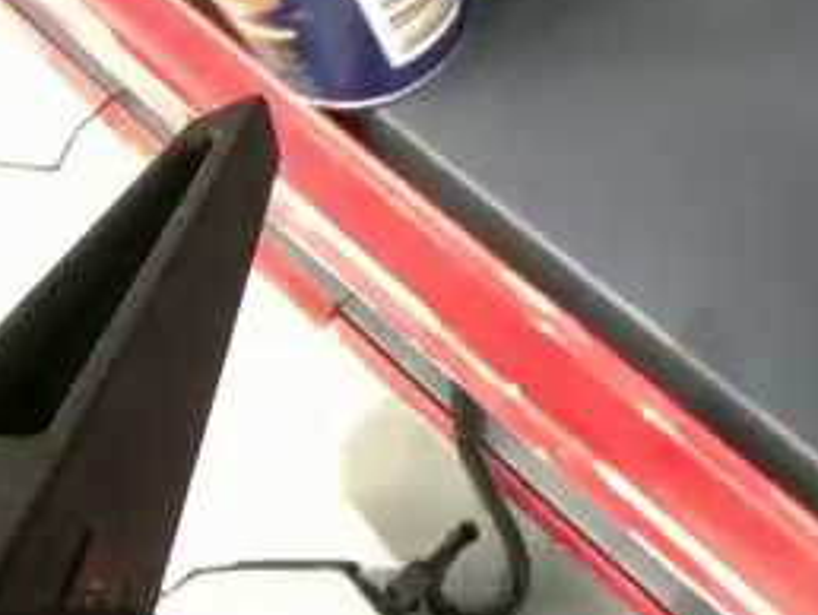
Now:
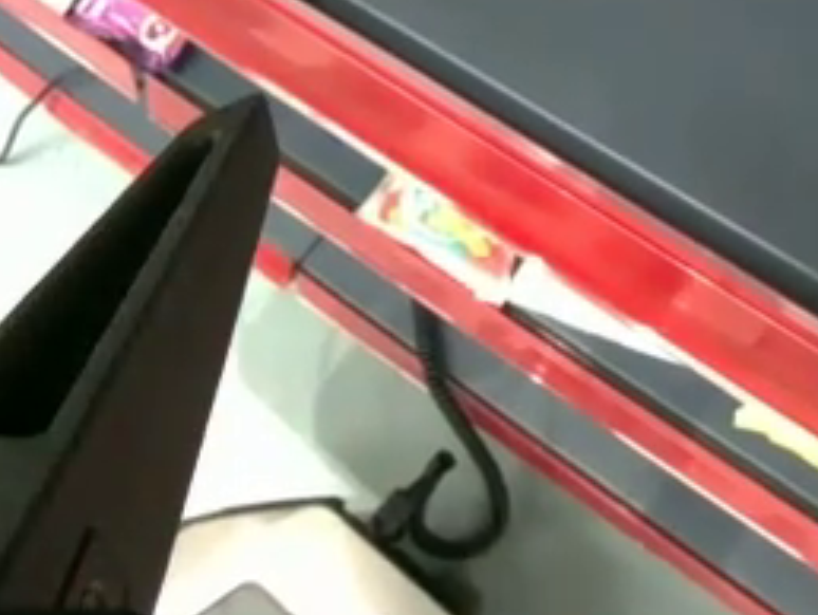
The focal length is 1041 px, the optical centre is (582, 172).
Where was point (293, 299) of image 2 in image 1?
[334, 346]
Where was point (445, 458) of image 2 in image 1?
[469, 528]
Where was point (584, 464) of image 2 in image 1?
[611, 548]
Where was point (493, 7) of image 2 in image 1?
[553, 161]
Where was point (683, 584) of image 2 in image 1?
out of view
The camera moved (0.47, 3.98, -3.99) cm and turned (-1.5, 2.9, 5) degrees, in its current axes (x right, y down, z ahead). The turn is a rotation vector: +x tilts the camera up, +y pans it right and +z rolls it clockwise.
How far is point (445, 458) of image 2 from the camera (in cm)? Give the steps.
Same point in image 1: (469, 528)
Lens distortion: small
With the camera's turn undone = (469, 528) rotated by (1.5, -2.9, -5) degrees = (447, 511)
Disparity in y = 511 - 458 = 53 px
Pixels from centre = 511 - 172 = 339 px
Depth = (focal length * move down - pixels from centre * move ahead) / disparity = (1041 * 3.98 - 339 * (-3.99)) / 53 = (4143.18 - (-1352.61)) / 53 = 5495.79 / 53 = 103.7 cm
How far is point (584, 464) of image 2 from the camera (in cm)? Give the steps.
Same point in image 1: (611, 548)
Lens distortion: small
With the camera's turn undone = (611, 548) rotated by (1.5, -2.9, -5) degrees = (589, 516)
Disparity in y = 516 - 464 = 52 px
Pixels from centre = 516 - 172 = 344 px
Depth = (focal length * move down - pixels from centre * move ahead) / disparity = (1041 * 3.98 - 344 * (-3.99)) / 52 = (4143.18 - (-1372.56)) / 52 = 5515.74 / 52 = 106.1 cm
